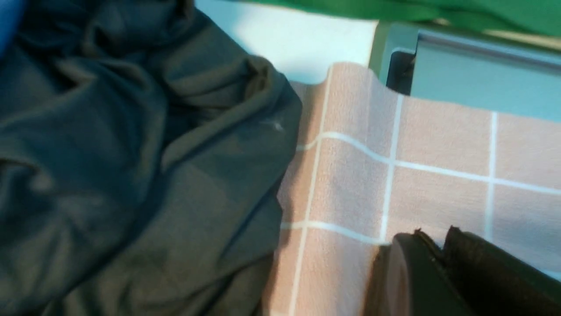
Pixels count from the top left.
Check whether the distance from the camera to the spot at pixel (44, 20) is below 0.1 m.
Nope.
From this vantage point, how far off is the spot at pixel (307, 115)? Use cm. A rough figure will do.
20 cm.
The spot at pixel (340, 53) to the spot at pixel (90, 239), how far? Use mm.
151 mm.
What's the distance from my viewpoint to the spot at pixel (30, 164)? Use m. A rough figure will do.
0.14 m.
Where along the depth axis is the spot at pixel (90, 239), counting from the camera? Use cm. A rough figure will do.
16 cm.
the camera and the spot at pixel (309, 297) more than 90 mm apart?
Yep.
